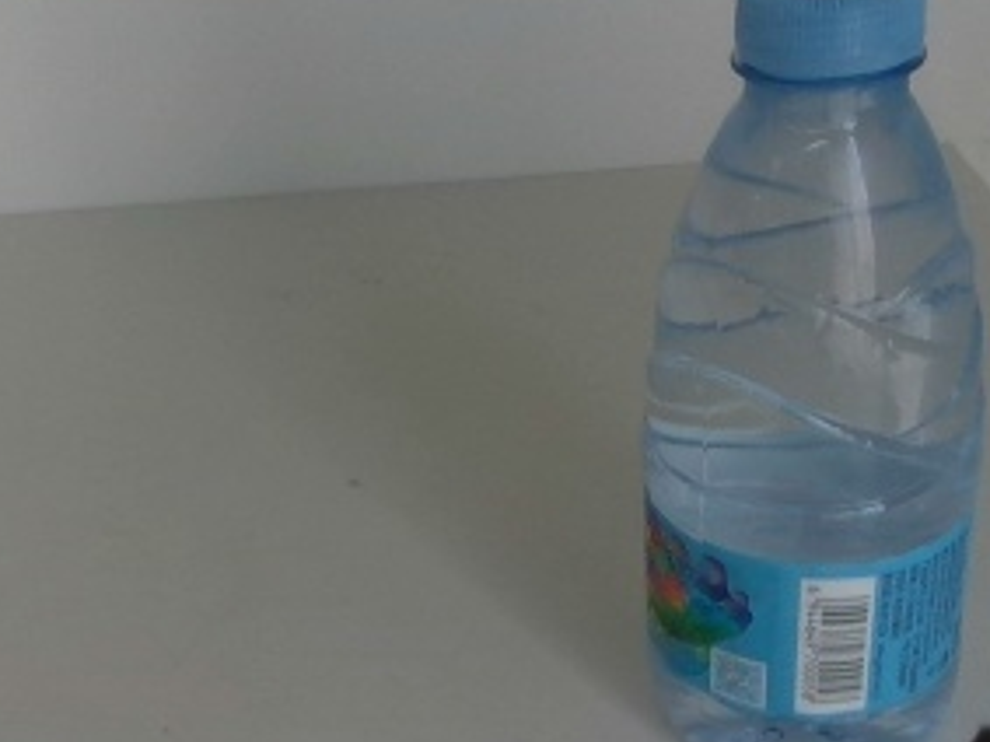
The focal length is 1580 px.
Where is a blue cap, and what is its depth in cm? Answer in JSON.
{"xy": [830, 8], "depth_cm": 26.3}
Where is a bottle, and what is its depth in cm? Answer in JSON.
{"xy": [816, 358], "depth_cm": 29.3}
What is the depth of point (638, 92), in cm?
61.6
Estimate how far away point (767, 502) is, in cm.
30.6
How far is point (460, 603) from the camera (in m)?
0.405
